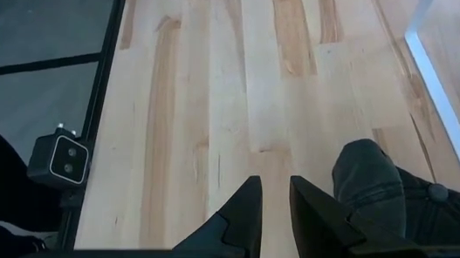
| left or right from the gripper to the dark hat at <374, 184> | Right |
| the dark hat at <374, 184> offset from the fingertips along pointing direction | 0.102 m |
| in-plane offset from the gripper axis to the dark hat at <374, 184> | Right: 0.084 m, down: 0.054 m |
